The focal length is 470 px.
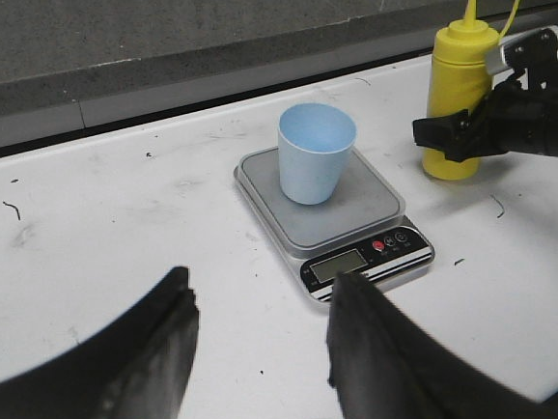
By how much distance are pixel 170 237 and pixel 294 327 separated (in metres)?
0.16

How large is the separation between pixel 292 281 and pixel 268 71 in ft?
1.08

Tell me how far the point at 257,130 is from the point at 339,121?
0.19 metres

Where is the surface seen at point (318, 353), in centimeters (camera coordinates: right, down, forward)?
(3.4, 12.6, 41.9)

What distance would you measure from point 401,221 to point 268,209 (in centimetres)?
14.2

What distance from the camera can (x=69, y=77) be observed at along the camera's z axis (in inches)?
20.42

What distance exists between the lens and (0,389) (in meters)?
0.07

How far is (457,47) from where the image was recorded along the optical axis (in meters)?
0.47

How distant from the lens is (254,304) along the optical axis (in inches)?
17.56

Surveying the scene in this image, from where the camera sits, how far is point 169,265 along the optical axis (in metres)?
0.47

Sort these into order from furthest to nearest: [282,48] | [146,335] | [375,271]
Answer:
[282,48]
[375,271]
[146,335]

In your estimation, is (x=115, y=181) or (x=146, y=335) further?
(x=115, y=181)

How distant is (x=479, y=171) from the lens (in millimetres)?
608

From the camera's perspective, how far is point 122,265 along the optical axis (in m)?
0.46

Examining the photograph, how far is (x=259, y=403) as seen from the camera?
0.39m

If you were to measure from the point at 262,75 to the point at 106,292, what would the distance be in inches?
14.57

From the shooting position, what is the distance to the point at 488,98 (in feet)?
1.60

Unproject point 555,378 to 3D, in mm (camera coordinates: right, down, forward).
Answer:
(242, 148, 425)

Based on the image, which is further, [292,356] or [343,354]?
[292,356]

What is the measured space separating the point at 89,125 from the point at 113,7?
0.486 feet

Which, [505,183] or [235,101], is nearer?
[505,183]

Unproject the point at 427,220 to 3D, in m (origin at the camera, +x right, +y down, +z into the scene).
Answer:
(0.168, 0.012, 0.541)

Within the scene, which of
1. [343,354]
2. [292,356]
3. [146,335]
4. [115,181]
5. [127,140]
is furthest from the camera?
[127,140]
